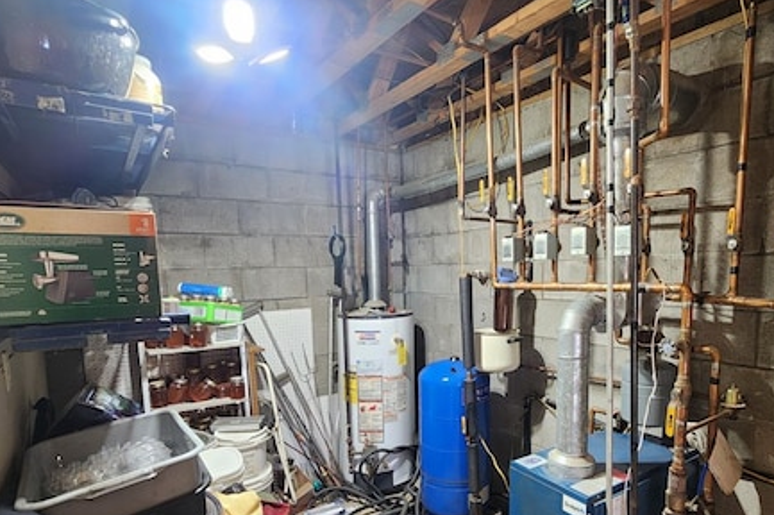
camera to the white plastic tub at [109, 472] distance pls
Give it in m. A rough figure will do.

around 1.6 m

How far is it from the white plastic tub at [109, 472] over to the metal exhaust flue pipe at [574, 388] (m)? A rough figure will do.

around 1.4 m

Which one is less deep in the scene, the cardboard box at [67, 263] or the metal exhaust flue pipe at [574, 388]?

the cardboard box

